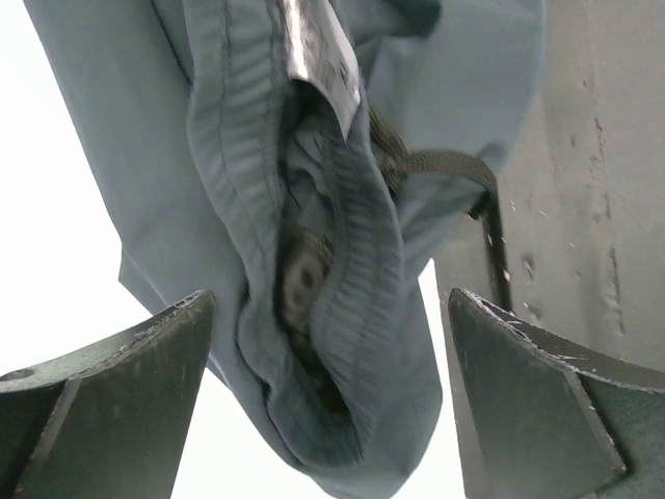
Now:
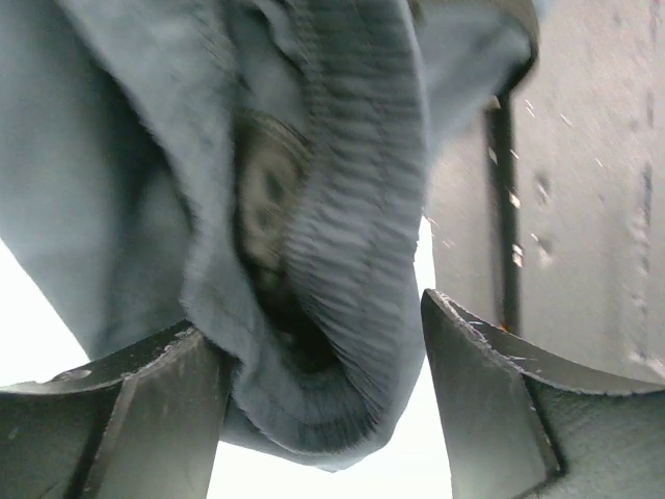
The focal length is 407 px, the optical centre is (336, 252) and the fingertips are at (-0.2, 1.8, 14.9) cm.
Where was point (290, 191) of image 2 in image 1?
[317, 282]
